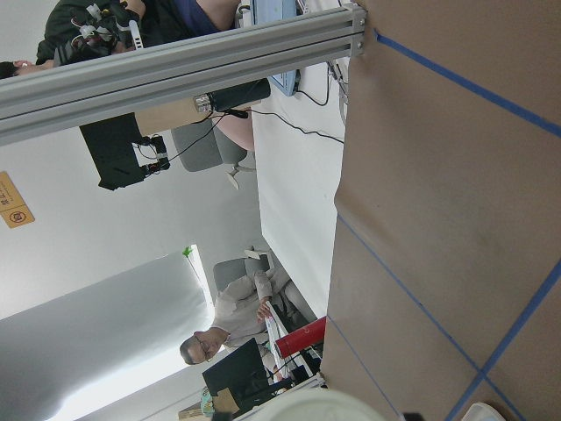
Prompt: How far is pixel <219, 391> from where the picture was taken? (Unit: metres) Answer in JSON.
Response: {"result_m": 2.080}

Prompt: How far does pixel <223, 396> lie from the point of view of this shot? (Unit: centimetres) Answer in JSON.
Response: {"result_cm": 208.7}

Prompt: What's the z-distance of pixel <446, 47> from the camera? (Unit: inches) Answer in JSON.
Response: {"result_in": 18.5}

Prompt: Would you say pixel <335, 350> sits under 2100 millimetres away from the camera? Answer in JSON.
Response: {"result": true}

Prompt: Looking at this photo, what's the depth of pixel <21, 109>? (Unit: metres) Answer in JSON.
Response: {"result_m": 0.432}

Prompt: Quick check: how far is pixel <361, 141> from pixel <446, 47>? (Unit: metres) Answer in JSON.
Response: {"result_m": 0.241}

